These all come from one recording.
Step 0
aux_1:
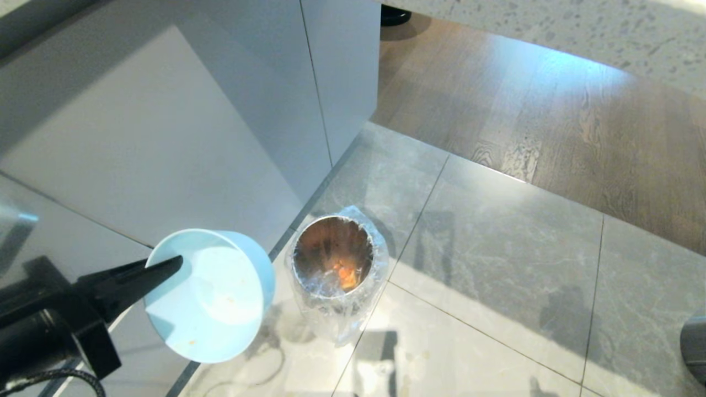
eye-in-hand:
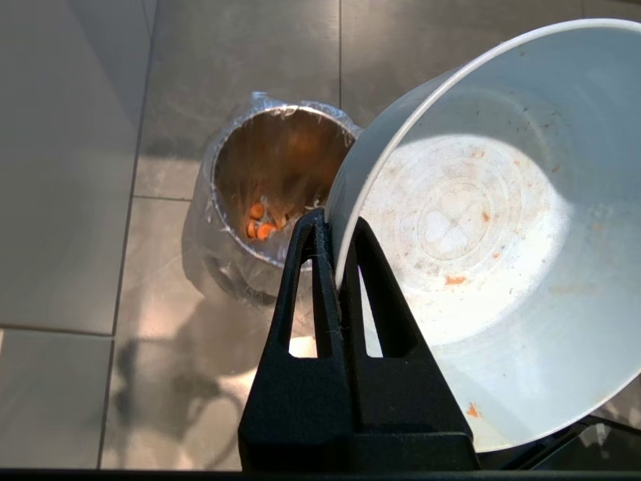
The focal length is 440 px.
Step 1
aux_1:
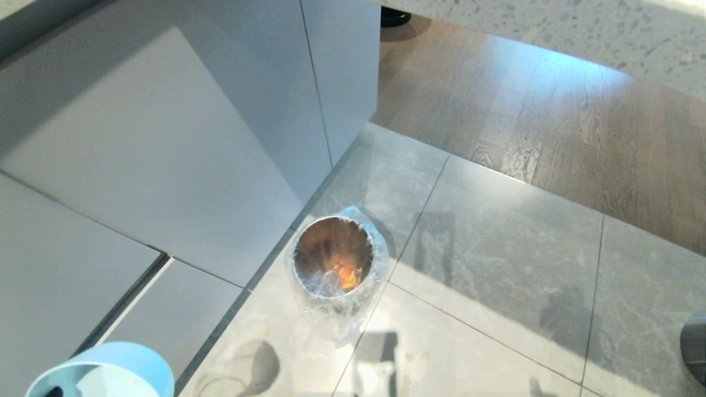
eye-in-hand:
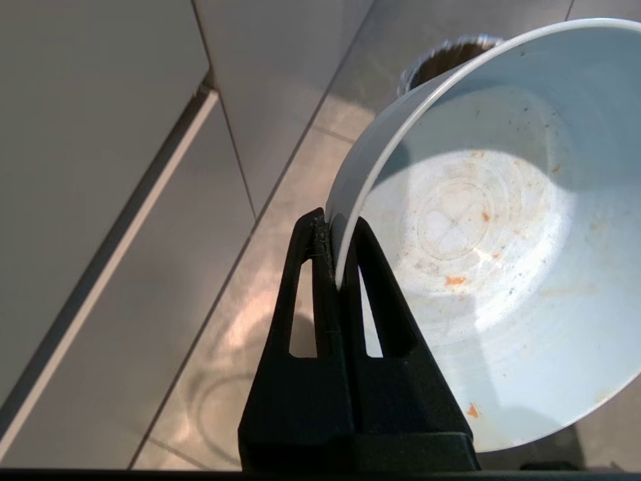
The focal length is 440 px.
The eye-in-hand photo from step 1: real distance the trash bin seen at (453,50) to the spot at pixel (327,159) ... 30.2 centimeters
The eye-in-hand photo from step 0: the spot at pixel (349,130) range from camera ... 51.7 centimeters
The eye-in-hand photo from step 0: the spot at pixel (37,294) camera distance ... 33.8 centimeters
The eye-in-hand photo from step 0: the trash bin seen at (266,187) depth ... 60.3 centimeters
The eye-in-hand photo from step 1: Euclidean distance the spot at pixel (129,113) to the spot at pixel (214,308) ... 47.9 centimeters
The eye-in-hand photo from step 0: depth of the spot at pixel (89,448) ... 49.6 centimeters
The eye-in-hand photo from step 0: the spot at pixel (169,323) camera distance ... 67.7 centimeters
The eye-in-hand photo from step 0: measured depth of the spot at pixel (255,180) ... 57.0 centimeters
